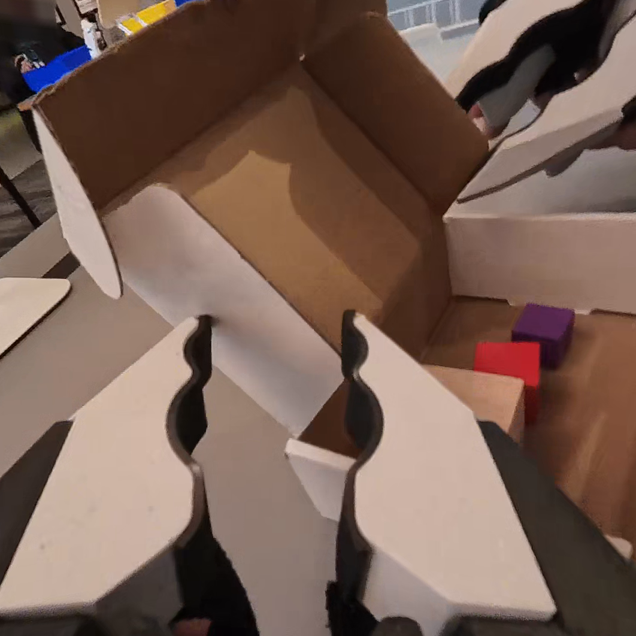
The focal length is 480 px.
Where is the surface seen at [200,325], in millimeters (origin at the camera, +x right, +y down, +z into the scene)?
(-31, 3, 123)

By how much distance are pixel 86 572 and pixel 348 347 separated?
8.3 cm

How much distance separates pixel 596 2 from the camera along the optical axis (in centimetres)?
22.5

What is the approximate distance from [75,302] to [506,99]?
1.231ft

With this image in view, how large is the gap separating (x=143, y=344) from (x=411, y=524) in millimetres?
313

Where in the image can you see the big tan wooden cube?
(479, 395)

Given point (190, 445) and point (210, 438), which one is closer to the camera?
point (190, 445)

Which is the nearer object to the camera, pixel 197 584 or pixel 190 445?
pixel 197 584

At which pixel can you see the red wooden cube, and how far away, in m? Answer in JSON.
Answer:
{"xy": [506, 361], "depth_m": 0.210}

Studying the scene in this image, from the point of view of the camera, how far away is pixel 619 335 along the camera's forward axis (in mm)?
236

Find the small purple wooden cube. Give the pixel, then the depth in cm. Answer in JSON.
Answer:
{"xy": [544, 332], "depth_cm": 22.5}

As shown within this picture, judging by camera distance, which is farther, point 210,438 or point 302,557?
point 210,438

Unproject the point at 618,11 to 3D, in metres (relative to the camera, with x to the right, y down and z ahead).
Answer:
(0.129, -0.130, 0.239)

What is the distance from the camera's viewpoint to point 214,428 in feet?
0.856

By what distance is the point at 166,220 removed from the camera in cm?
13.3

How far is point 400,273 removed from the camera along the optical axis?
0.226m

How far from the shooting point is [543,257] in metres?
0.245

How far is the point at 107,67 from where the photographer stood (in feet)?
0.434

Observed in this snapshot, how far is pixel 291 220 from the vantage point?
196 mm

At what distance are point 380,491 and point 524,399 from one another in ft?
0.417
